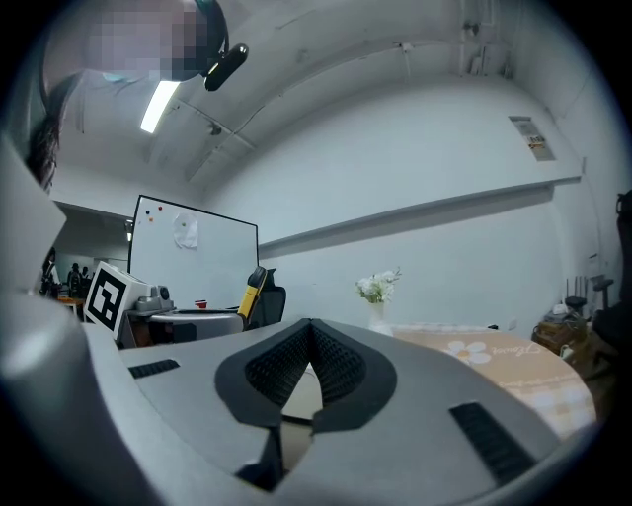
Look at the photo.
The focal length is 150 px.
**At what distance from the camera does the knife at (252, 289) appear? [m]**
0.17

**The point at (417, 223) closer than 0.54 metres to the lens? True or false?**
false

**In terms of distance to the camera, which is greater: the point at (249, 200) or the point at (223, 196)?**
point at (223, 196)

